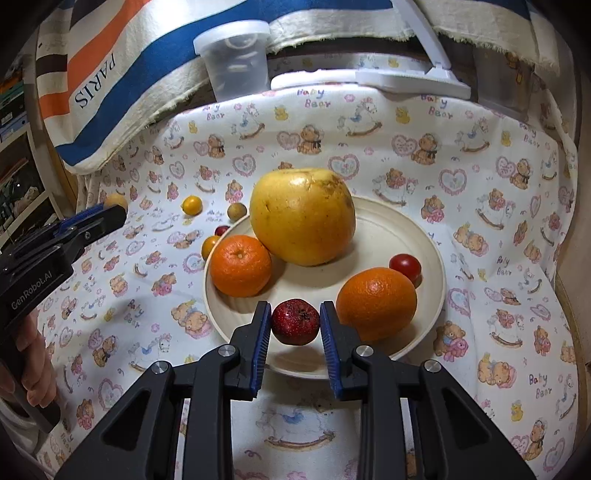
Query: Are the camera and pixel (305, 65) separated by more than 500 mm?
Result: no
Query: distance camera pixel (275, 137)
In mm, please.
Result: approximately 247 mm
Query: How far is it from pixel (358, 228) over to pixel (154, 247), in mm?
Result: approximately 256 mm
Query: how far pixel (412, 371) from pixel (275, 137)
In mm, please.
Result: approximately 262 mm
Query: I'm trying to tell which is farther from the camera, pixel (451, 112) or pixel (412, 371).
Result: pixel (451, 112)
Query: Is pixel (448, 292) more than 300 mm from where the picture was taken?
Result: no
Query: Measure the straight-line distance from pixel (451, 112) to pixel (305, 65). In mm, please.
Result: approximately 229 mm
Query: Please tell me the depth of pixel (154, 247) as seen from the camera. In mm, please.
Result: approximately 261 mm
